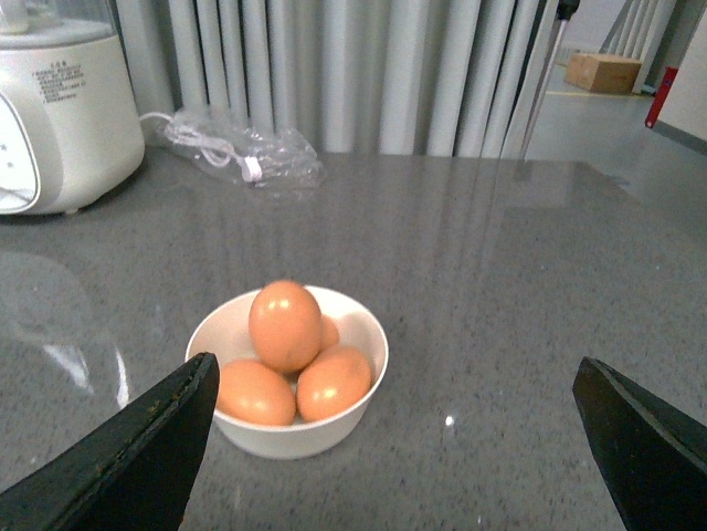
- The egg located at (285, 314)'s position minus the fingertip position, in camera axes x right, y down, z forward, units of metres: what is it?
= (-0.045, 0.001, 0.139)
